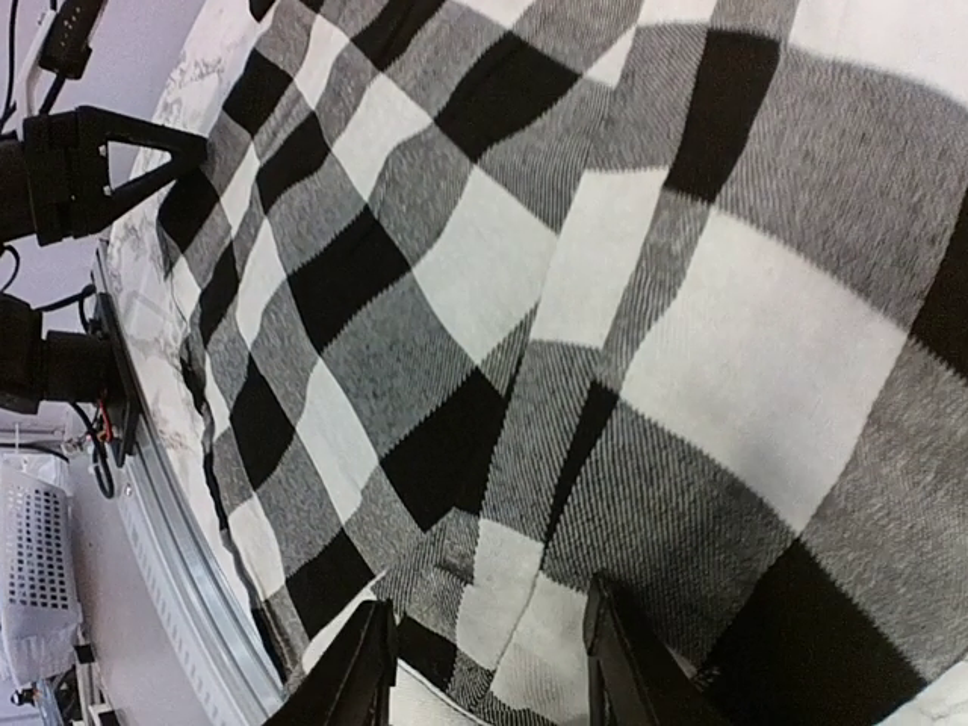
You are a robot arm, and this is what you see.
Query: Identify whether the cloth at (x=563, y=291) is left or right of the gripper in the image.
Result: right
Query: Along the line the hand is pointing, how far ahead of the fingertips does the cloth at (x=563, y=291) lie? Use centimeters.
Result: 4.0 cm
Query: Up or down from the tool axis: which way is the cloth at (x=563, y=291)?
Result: up
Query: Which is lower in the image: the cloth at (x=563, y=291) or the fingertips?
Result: the fingertips
